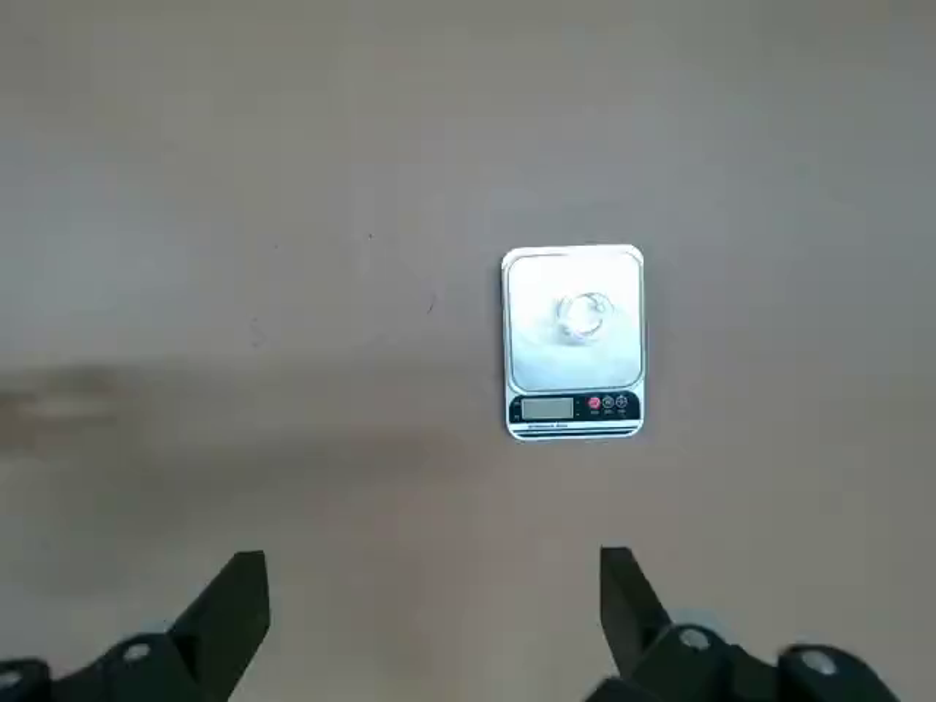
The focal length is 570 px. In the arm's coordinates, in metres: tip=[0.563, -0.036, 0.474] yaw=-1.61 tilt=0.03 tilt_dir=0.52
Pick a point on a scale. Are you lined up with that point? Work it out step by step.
Scale: pixel (574, 299)
Going straight down, the gripper lands at: (469, 364)
Error right in the picture ≈ 0.107 m
Error up in the picture ≈ 0.069 m
Picture right, in the arm's axes = (cos(yaw), sin(yaw)) = (cos(-1.61), sin(-1.61)) = (-0.039, -0.999)
Picture up, in the arm's axes = (-sin(yaw), cos(yaw)) = (0.999, -0.039)
Move = error right · picture right + error up · picture up = 0.107 · (-0.039, -0.999) + 0.069 · (0.999, -0.039) = (0.065, -0.110) m
Target = tip + move = (0.563, -0.036) + (0.065, -0.110) = (0.628, -0.146) m
Distance to move = √(0.065² + (-0.110)²) = 0.128 m
Lined up (within 0.02 m)? 0.128 ≥ 0.02, so no
